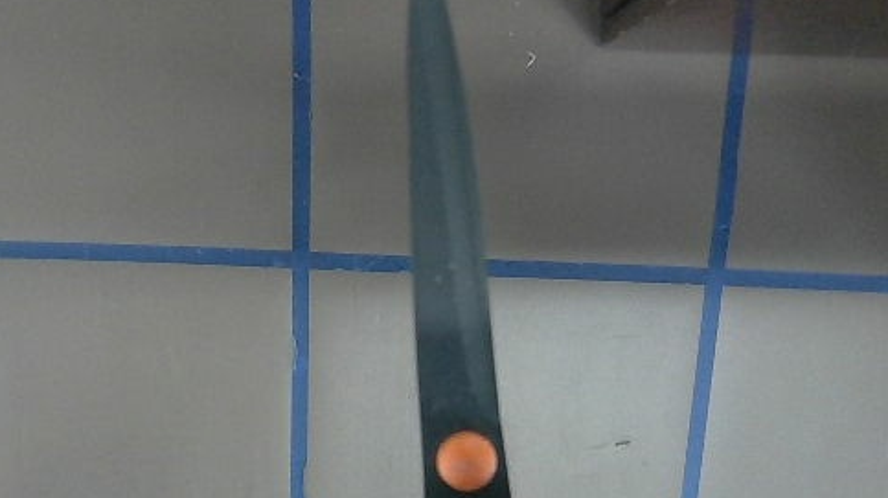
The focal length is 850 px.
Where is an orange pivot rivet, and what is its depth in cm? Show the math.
Position in the image: (467, 456)
Opposite edges: (436, 461), (497, 461)
Apparent size = 497 - 436 = 61 px
Physical size ≈ 1.1 cm
Depth = focal length × physical size / apparent size = 850 × 1.1 / 61 = 15.3 cm
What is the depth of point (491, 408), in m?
0.150
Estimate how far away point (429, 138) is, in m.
0.156
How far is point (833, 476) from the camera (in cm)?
51.2
